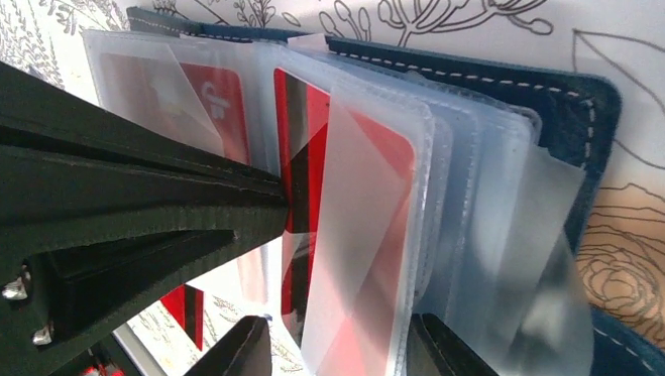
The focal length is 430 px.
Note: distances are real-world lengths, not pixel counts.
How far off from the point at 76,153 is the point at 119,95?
2.15 inches

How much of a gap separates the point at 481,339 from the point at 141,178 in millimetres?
77

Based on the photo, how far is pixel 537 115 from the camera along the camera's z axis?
0.07 meters

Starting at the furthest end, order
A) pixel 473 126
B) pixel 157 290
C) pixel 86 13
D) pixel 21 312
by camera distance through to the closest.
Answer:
pixel 86 13 > pixel 157 290 > pixel 21 312 > pixel 473 126

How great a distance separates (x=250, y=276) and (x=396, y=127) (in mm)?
98

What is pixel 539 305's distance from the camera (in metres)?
0.08

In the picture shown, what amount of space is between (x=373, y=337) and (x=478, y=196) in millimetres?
40

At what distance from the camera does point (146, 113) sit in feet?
0.45

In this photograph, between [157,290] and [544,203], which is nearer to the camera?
[544,203]

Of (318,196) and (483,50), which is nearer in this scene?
(483,50)

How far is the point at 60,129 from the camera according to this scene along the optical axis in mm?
92

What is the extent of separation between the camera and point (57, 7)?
0.21 meters

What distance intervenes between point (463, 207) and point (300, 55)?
4.8 cm

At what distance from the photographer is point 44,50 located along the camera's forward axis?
0.25 m

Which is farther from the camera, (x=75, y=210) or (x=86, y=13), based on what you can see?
(x=86, y=13)

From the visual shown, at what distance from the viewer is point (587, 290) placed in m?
0.08

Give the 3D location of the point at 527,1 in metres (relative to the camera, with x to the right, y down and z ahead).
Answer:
(0.031, -0.030, 0.068)

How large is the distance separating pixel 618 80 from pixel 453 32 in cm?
2.8

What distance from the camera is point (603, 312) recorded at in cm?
7.8

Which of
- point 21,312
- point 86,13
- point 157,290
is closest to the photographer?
point 21,312

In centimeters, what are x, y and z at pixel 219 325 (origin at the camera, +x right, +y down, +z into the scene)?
(-5.5, 6.7, 21.2)

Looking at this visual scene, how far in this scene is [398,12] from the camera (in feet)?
0.28

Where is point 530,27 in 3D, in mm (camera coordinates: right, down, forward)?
(32, -26, 70)
